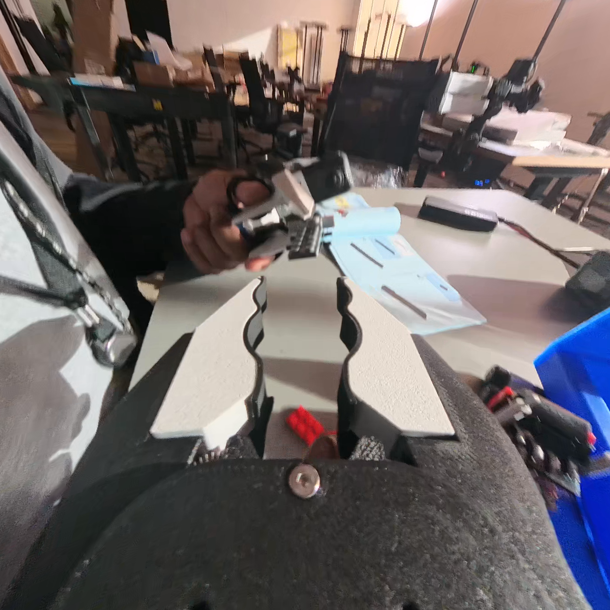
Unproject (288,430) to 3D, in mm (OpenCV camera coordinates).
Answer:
(-12, 89, 181)

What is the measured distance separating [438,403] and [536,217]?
26.56 inches

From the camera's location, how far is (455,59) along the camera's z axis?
3238mm

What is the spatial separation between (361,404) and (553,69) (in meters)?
5.062

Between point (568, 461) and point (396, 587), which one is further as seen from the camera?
point (568, 461)

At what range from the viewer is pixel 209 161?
3.169 meters

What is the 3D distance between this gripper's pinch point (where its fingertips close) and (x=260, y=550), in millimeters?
124

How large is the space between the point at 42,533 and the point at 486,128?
1.772 metres

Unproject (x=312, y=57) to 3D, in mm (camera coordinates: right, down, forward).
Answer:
(145, -4783, 4955)

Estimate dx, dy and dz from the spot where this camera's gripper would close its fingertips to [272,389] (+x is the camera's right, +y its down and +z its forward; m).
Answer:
(-0.024, 0.082, 0.050)

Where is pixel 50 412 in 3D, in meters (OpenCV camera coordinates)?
(-0.143, 0.061, 0.144)

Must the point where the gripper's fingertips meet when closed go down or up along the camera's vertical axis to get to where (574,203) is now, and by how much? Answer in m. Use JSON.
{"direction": "up", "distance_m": 1.118}

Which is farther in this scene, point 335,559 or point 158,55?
point 158,55

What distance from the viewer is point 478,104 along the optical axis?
1.026m

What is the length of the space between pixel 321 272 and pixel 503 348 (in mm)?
208

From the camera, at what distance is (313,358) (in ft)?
0.746

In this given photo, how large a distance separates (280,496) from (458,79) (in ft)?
4.650

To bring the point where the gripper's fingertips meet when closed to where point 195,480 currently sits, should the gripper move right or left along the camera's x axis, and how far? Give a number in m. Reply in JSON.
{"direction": "left", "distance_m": 0.020}

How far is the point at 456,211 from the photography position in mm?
457

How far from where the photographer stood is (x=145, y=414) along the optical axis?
0.065 m

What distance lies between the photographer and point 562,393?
17.8cm

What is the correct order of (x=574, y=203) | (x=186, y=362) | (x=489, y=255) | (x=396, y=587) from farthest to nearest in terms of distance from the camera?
(x=574, y=203), (x=489, y=255), (x=186, y=362), (x=396, y=587)

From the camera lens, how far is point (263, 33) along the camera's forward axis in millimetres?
4716

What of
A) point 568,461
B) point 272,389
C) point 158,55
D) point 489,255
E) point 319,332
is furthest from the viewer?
point 158,55

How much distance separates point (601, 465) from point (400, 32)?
6943 millimetres

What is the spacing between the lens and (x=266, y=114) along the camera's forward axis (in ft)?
9.367

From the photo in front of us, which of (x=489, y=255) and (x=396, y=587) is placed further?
(x=489, y=255)
